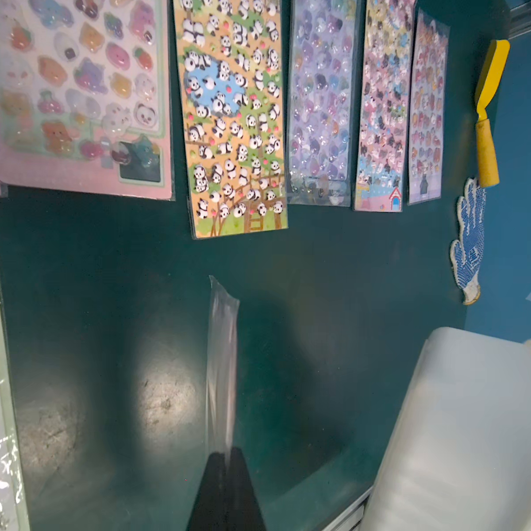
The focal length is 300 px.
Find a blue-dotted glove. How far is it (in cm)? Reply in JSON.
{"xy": [467, 248], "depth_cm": 54.9}
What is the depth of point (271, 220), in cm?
25.8
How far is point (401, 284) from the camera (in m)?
0.423
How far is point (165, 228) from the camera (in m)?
0.204
